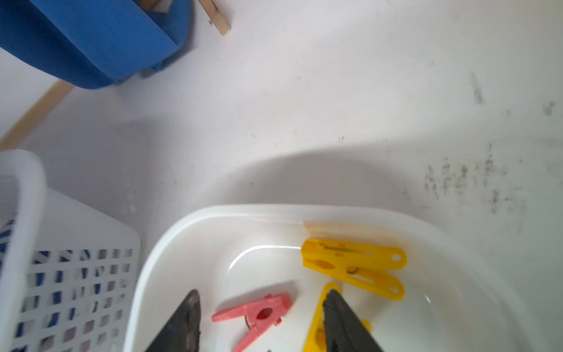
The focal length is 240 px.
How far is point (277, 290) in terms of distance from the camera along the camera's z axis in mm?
162

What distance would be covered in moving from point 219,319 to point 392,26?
0.233 m

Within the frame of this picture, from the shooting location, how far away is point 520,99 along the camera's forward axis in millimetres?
150

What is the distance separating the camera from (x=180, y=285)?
0.469 feet

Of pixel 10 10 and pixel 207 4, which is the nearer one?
pixel 10 10

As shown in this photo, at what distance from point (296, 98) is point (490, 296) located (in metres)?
0.156

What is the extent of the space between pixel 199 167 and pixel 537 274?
0.221 m

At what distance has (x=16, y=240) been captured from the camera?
101 mm

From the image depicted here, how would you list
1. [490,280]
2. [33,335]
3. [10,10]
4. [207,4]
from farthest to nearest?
[207,4] → [10,10] → [33,335] → [490,280]

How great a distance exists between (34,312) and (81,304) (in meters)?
0.031

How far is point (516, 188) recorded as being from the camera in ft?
0.462

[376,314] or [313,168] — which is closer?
[376,314]

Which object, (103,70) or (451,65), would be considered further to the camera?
(103,70)

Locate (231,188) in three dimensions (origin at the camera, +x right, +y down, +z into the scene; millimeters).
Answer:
(-42, 9, 193)

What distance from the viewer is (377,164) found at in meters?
0.165

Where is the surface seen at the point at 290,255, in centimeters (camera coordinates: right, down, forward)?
(0.5, 5.0, 16.3)

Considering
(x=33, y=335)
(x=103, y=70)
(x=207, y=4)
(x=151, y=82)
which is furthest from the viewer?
(x=151, y=82)

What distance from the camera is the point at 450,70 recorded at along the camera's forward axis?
0.165 meters

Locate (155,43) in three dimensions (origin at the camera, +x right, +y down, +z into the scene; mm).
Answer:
(-117, -115, 205)

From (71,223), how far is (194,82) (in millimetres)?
160

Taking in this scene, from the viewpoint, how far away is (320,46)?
0.200 m

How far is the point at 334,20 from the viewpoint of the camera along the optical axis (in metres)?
0.202

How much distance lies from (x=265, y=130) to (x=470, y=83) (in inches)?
5.45
